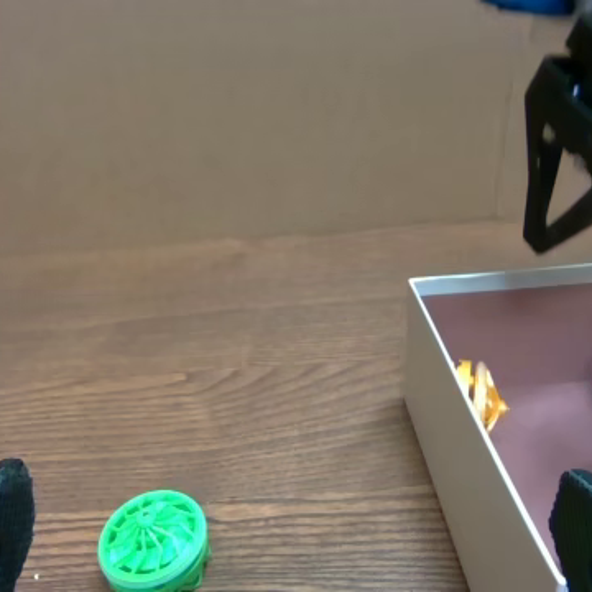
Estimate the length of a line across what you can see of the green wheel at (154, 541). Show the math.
Real size ≈ 5.2 cm
Edges: (99, 541), (206, 541)
Size in pixels = 206 - 99 = 107 px
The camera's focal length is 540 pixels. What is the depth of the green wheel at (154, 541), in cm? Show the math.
Distance from the camera = focal length · real size / size in pixels = 540 · 5.2 / 107 = 26.2 cm
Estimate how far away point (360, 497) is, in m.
0.295
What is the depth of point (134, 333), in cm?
45.5
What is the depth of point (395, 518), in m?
0.281
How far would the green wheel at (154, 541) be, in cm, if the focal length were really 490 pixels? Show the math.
Distance from the camera = focal length · real size / size in pixels = 490 · 5.2 / 107 = 23.8 cm
